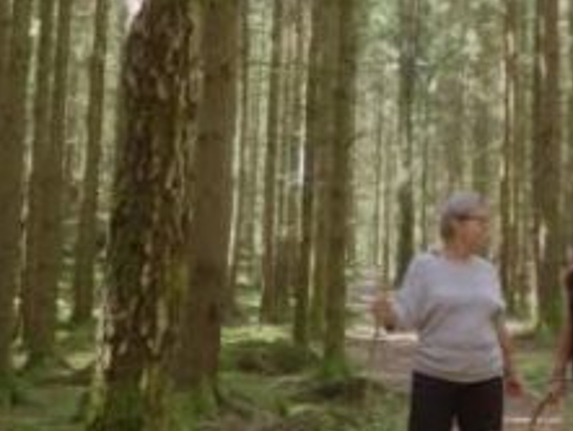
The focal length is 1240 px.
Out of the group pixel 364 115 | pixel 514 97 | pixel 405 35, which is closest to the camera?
pixel 514 97

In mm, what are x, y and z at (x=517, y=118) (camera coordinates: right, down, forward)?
(5823, -2472, 30889)

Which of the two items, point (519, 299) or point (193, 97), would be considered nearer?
point (193, 97)

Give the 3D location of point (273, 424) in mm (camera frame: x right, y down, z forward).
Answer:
(-126, 2429, 14665)

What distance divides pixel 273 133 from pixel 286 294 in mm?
5370

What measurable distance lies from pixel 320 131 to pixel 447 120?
103 feet

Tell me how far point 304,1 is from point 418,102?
1100 centimetres

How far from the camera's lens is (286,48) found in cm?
3620

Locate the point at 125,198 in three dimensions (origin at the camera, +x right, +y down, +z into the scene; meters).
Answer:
(-0.75, -0.08, 6.17)

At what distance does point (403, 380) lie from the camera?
21.1 m

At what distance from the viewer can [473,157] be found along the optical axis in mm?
47639

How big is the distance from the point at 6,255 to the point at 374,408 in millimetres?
4954

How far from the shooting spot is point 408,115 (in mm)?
33106

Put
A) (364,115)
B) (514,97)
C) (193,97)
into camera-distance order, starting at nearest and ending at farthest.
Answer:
(193,97) → (514,97) → (364,115)

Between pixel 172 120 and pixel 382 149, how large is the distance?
173 feet

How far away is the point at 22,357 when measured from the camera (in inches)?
842

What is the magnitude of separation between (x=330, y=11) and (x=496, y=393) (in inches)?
501

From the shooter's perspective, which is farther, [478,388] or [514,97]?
[514,97]

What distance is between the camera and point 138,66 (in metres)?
6.10

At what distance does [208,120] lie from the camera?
47.2 feet

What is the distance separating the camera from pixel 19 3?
16808 millimetres

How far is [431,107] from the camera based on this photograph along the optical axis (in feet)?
158

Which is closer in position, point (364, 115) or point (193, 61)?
point (193, 61)
